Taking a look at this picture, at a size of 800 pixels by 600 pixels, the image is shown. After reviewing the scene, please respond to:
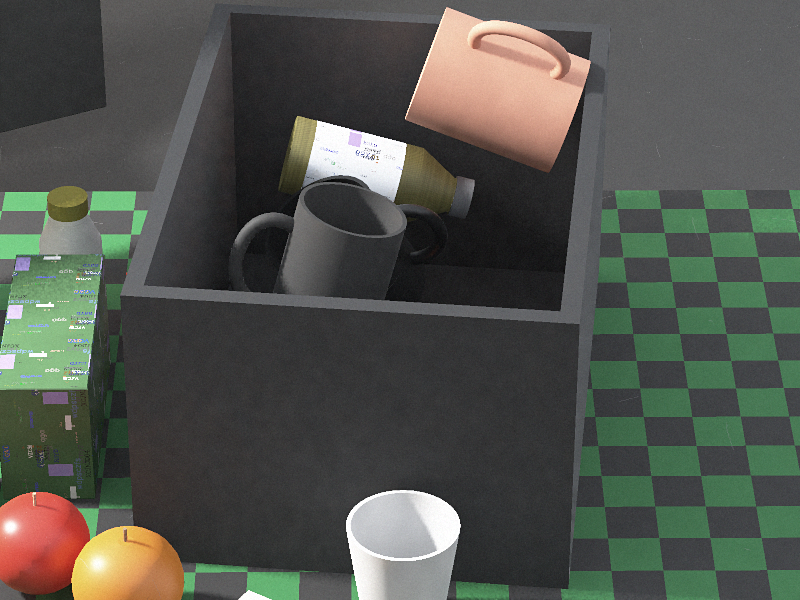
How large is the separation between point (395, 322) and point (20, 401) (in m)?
0.302

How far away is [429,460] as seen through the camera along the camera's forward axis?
2042 mm

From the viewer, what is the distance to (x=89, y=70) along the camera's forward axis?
2.386m

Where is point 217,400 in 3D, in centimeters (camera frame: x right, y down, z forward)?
(-12.1, 6.7, 203.3)

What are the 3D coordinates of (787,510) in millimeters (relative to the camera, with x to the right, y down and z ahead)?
(274, 149, 2164)

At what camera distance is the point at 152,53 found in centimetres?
455.2

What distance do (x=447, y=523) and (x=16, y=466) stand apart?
327 millimetres

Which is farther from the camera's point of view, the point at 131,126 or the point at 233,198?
the point at 131,126

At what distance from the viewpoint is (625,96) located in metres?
4.450

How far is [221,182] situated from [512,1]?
7.931 ft

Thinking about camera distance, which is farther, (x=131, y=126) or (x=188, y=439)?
(x=131, y=126)

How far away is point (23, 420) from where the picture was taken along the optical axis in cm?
213.2

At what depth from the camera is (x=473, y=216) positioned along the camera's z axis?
239.0 centimetres

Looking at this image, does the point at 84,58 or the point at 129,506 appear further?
the point at 84,58

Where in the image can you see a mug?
(499, 88)

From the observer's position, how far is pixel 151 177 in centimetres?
426.1

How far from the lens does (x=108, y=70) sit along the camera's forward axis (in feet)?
14.795

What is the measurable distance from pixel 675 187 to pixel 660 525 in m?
2.127
